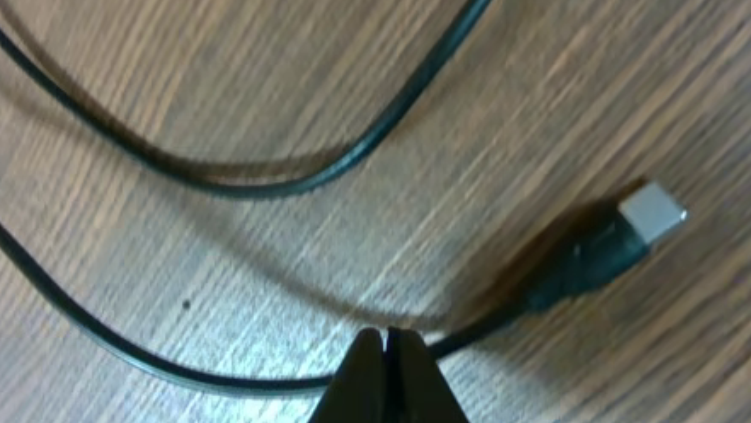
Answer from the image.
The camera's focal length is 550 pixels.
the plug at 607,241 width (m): 0.011
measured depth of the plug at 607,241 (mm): 93
